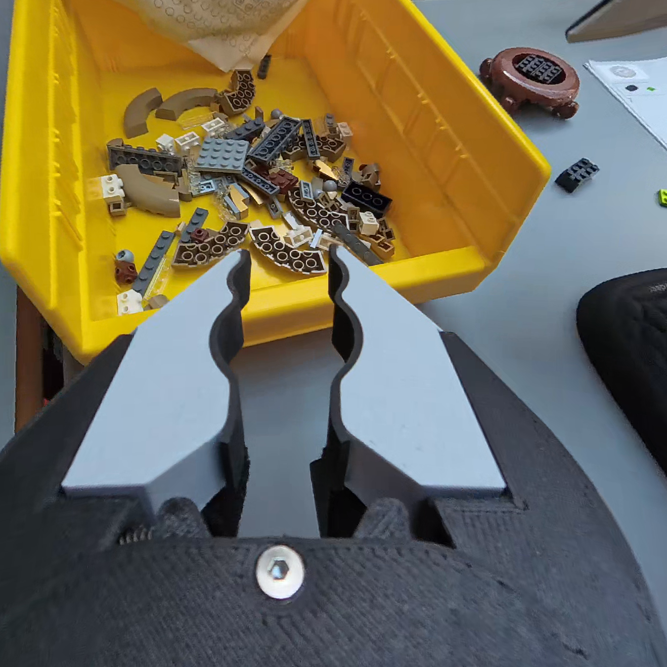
The black brick near (x=576, y=174) nearer to the lens than the yellow bin near (x=427, y=139)? Yes or no? -> no
Compare the depth of the point at (x=264, y=423) and the point at (x=584, y=426). Which is farther? Tell me briefly. -> Looks like the point at (x=584, y=426).
between the point at (x=476, y=120) and the point at (x=176, y=310) which is further from camera
Tell me briefly. -> The point at (x=476, y=120).
